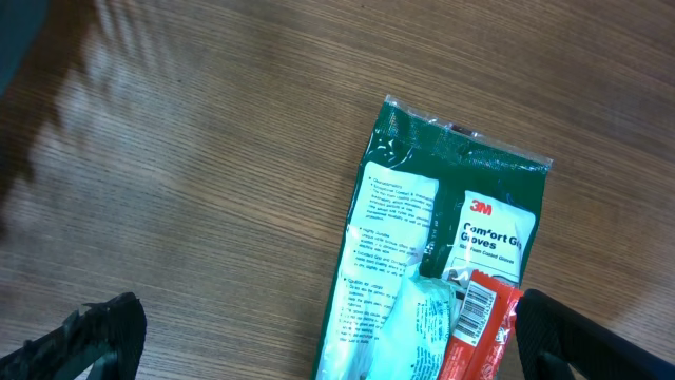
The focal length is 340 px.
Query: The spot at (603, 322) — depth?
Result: Roughly 258 millimeters
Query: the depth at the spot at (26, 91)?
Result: Roughly 211 millimeters
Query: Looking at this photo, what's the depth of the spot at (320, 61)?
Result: Roughly 244 millimeters
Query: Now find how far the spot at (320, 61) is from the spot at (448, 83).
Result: Roughly 98 millimeters
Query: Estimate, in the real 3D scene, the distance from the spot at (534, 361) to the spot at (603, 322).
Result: Roughly 242 millimeters
